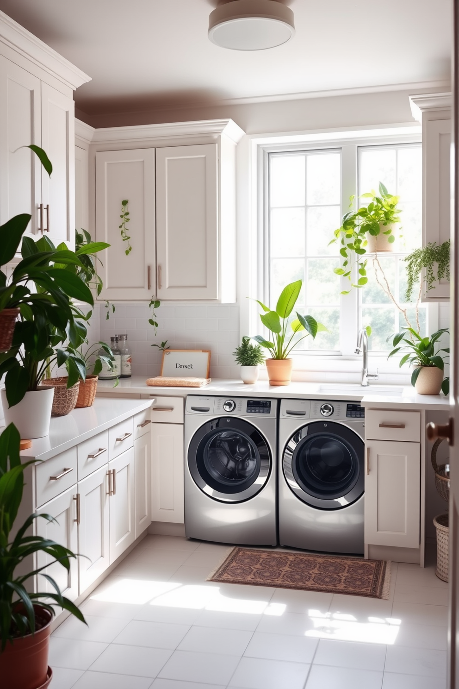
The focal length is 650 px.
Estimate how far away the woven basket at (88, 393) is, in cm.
357.2
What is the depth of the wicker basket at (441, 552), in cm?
338.5
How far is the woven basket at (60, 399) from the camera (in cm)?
329.1
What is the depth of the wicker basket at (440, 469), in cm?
367.2
